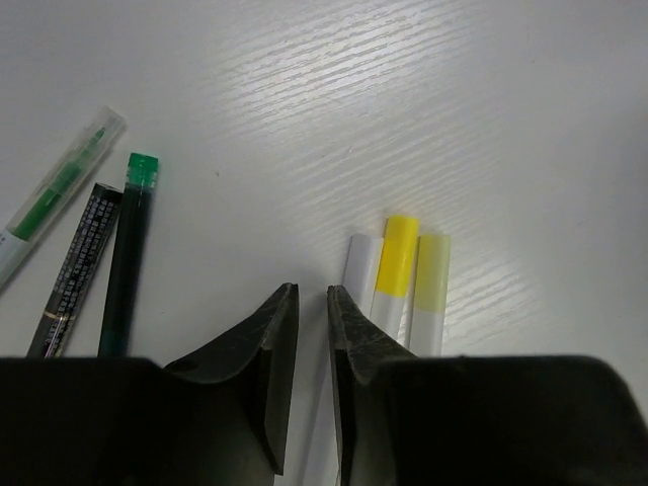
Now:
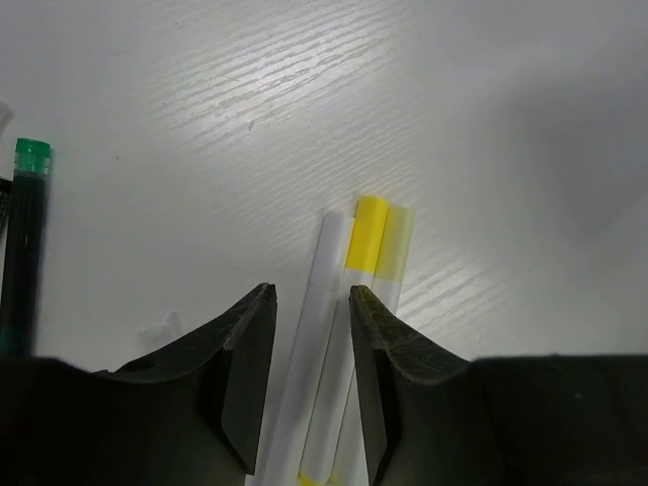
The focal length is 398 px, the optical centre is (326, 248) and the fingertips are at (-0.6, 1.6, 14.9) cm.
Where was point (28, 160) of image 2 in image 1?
[139, 174]
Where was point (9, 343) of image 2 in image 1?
[109, 346]
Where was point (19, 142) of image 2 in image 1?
[132, 156]
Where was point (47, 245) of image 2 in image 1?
[147, 253]
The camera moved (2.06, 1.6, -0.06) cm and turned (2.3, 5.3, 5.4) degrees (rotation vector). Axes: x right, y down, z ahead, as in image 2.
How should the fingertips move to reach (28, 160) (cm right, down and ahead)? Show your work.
In image 1: (139, 174)
Lens distortion: small
With the camera's turn undone = (139, 174) rotated by (-2.3, -5.3, -5.4) degrees = (87, 208)
Disparity in x = 87 - 28 = 59 px
Pixels from centre = 87 - 326 = -239 px
Depth = (focal length * move right - pixels from centre * move ahead) / disparity = (398 * 2.06 - (-239) * (-0.06)) / 59 = (819.88 - 14.34) / 59 = 805.54 / 59 = 13.7 cm
Right of the camera ~ -10.4 cm
Down from the camera ~ -3.1 cm
Offset = (right, down, depth) - fingertips = (-10.4, -3.1, 13.7) - (-0.6, 1.6, 14.9) = (-9.8, -4.7, -1.2) cm
Between the fingers? no
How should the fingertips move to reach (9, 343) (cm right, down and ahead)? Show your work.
In image 1: (109, 346)
Lens distortion: small
With the camera's turn undone = (109, 346) rotated by (-2.3, -5.3, -5.4) degrees = (67, 393)
Disparity in x = 67 - 9 = 58 px
Pixels from centre = 67 - 326 = -259 px
Depth = (focal length * move right - pixels from centre * move ahead) / disparity = (398 * 2.06 - (-259) * (-0.06)) / 58 = (819.88 - 15.54) / 58 = 804.34 / 58 = 13.9 cm
Right of the camera ~ -11.3 cm
Down from the camera ~ 3.4 cm
Offset = (right, down, depth) - fingertips = (-11.3, 3.4, 13.9) - (-0.6, 1.6, 14.9) = (-10.7, 1.8, -1.0) cm
Between the fingers? no
